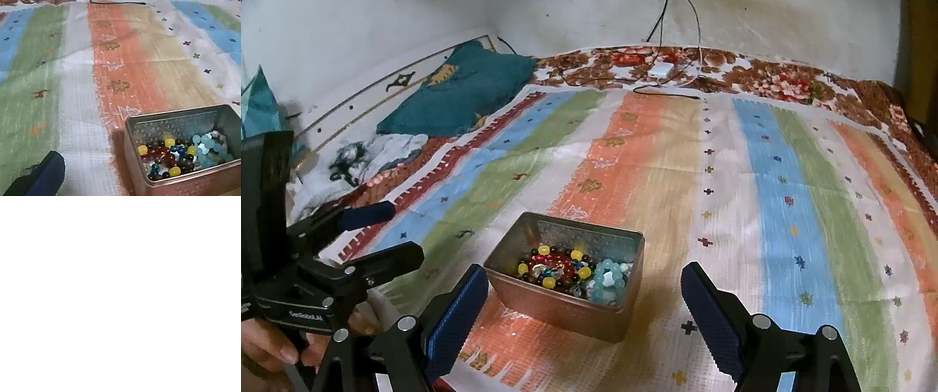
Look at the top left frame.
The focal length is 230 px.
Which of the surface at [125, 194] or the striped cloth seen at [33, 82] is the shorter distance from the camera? The surface at [125, 194]
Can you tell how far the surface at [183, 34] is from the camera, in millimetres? 587mm
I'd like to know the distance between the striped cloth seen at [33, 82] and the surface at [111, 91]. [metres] 0.148m
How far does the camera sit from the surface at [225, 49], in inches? 20.6in
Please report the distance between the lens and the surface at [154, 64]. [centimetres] 47.0cm
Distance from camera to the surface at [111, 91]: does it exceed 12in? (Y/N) Y
